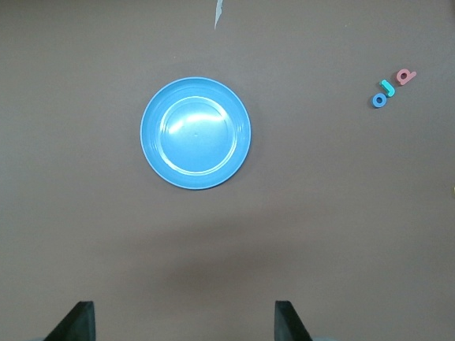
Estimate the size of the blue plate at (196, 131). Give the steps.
Physical span ≈ 19.7 cm
Edge pixels: (156, 172), (234, 94)
Apparent span = √((234 - 156)² + (172 - 94)²) = 110 px
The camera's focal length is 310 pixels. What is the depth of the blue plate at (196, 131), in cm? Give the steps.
Distance from the camera = focal length × physical span / apparent span = 310 × 19.7 / 110 = 55.5 cm
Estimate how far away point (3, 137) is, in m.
0.569
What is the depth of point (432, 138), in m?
0.564
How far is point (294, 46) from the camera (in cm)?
54.6
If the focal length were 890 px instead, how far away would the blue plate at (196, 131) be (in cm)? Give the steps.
Distance from the camera = focal length × physical span / apparent span = 890 × 19.7 / 110 = 159.4 cm
